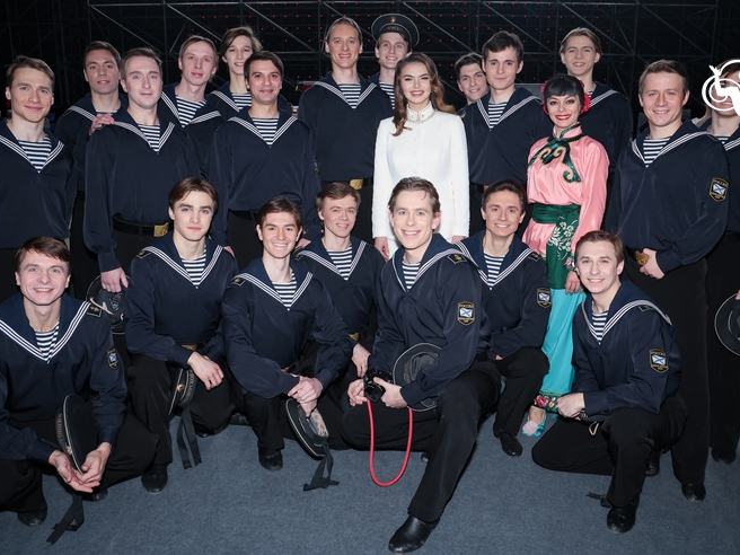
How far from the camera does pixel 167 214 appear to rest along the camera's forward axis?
341cm

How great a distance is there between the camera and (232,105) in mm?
3917

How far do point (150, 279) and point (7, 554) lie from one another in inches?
48.1

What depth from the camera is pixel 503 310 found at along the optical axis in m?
3.25

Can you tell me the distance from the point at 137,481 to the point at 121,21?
13236 millimetres

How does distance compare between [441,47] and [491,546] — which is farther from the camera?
[441,47]

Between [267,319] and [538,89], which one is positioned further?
[538,89]

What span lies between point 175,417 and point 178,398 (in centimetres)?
67

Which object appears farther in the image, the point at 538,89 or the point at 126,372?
the point at 538,89

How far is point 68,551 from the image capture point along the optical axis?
7.90 ft

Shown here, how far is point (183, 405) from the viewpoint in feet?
9.84

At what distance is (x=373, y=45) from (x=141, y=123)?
11.2 m

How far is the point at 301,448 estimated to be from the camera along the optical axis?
10.6ft

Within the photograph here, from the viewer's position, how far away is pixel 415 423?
9.63 ft

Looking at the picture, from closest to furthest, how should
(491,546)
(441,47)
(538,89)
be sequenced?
(491,546)
(538,89)
(441,47)

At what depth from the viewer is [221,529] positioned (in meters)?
2.54

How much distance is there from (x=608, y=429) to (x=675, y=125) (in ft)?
4.34

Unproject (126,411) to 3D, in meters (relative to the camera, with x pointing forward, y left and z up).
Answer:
(2.81, 1.03, -0.57)

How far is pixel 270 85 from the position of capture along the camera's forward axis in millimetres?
3474

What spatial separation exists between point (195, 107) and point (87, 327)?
1779 millimetres

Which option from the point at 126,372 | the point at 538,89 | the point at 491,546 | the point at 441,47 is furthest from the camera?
the point at 441,47

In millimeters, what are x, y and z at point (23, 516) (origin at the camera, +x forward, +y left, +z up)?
(2584, 1349, -928)

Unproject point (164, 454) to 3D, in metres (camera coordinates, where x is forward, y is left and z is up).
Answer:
(2.82, 0.87, -0.75)
